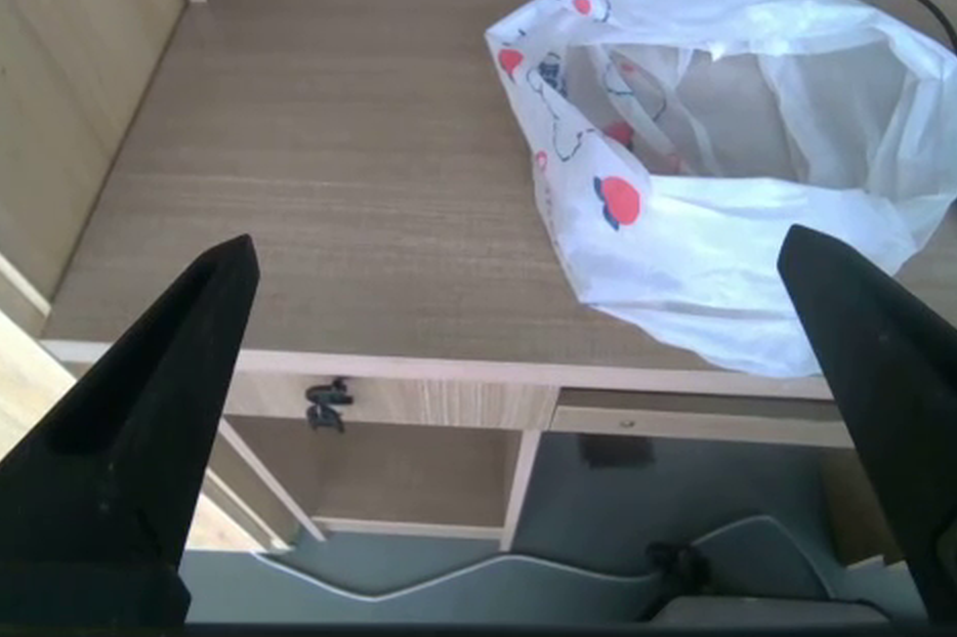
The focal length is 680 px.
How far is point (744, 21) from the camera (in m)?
0.459
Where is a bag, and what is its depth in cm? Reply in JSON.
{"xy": [720, 148], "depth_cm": 48.2}
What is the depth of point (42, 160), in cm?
40.6
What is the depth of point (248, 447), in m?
0.659
